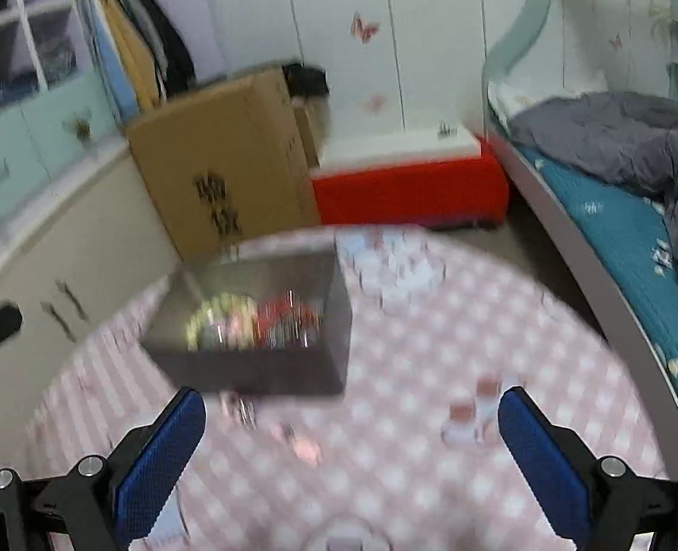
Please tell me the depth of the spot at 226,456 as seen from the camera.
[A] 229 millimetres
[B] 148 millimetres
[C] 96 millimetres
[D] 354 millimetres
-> [A]
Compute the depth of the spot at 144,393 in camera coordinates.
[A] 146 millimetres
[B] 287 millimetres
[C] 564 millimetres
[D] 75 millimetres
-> [B]
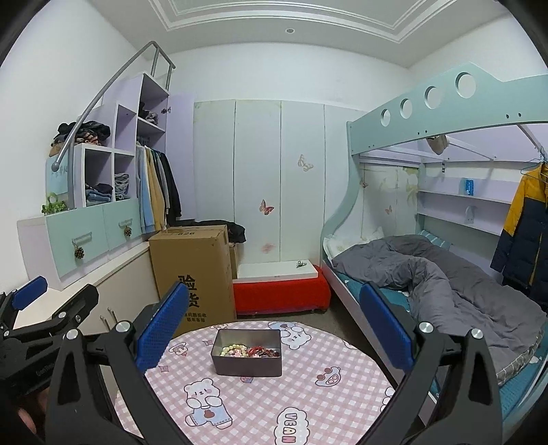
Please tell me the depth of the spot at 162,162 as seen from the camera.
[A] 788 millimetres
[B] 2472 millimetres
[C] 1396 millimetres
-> [C]
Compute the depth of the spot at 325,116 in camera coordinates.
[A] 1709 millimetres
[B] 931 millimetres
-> [A]
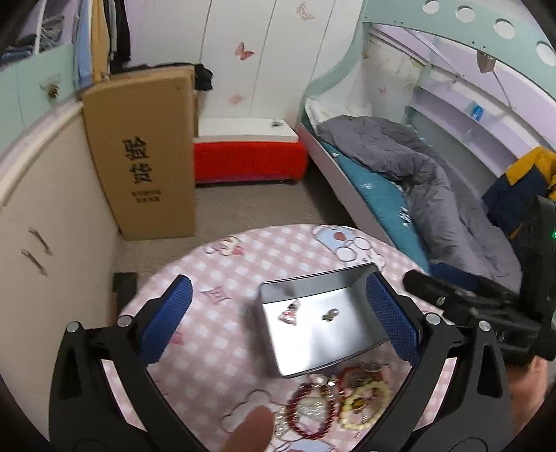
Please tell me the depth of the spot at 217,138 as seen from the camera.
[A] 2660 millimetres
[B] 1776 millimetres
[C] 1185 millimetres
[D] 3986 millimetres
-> [C]
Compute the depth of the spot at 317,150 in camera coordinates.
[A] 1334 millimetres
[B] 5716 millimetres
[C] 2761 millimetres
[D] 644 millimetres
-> [A]
